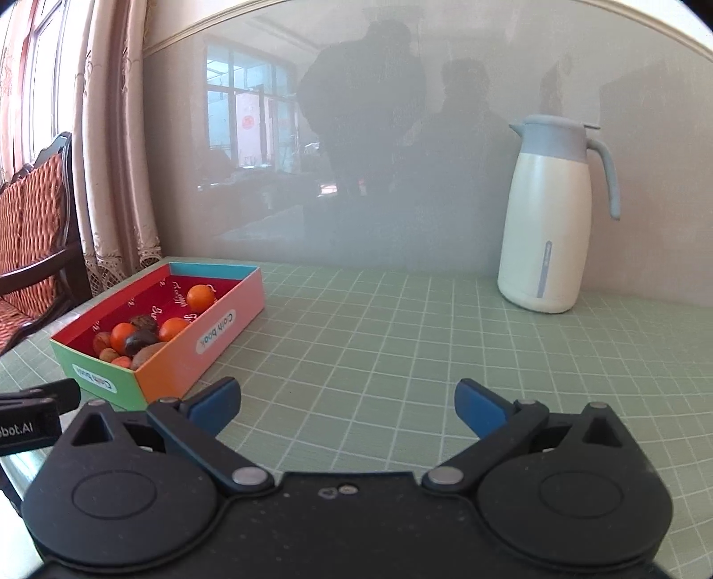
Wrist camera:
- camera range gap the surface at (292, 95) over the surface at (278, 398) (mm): 228
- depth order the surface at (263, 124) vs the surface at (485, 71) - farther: surface at (263, 124)
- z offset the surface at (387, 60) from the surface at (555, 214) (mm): 87
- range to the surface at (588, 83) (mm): 342
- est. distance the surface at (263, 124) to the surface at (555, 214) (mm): 521
